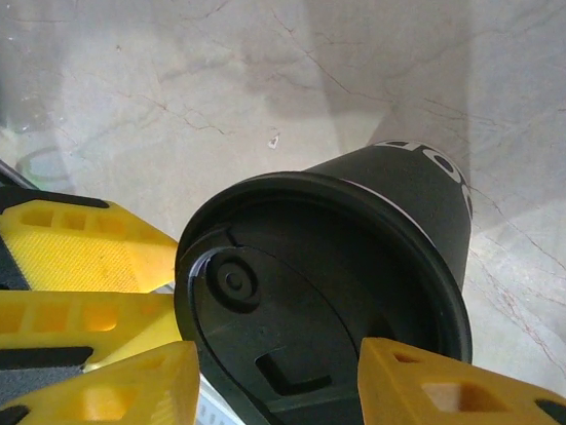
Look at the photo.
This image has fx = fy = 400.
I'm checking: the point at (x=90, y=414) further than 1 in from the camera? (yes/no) Yes
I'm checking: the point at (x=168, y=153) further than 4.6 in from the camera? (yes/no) Yes
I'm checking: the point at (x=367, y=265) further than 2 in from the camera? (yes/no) Yes
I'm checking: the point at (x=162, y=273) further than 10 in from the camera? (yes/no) No
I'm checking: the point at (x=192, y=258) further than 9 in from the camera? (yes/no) No
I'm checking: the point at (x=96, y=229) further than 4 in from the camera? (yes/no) Yes
